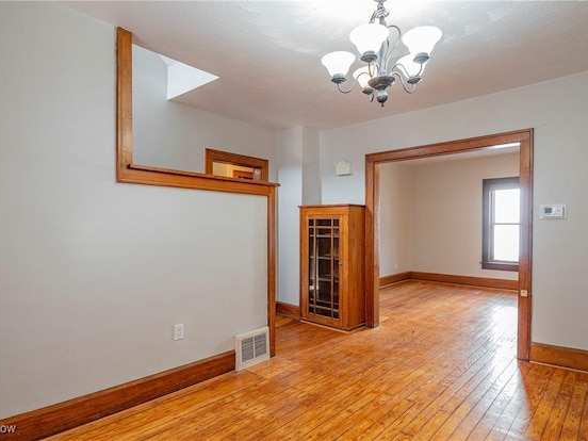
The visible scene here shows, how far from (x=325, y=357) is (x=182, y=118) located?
119 inches

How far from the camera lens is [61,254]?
7.01 feet

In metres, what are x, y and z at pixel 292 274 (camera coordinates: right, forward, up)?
(-0.02, 4.81, -0.74)

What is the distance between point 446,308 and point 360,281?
1749 mm

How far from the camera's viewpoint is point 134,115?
370 cm

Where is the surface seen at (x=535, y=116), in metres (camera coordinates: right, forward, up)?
(2.23, 3.22, 0.96)

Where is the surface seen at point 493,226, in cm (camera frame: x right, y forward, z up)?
(394, 687, -12)

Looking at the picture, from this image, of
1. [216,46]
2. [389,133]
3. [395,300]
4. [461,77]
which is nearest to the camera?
[216,46]

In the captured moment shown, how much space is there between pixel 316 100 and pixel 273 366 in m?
2.65

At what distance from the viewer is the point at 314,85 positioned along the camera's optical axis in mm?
3314

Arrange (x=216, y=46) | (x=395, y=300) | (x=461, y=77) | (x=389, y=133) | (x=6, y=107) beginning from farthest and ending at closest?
(x=395, y=300), (x=389, y=133), (x=461, y=77), (x=216, y=46), (x=6, y=107)

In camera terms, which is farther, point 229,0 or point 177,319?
point 177,319

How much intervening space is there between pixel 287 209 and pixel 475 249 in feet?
14.3

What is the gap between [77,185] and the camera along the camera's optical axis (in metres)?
2.21

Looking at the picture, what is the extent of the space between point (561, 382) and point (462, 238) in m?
4.73

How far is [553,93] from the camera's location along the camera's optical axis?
3120 mm

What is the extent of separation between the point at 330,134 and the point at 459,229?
13.2 ft

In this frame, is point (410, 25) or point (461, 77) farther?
point (461, 77)

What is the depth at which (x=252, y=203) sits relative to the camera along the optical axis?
320cm

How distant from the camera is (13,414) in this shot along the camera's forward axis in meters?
1.97

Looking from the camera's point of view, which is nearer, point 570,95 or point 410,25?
point 410,25

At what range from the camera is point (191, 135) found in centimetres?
416

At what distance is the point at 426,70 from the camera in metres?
2.94
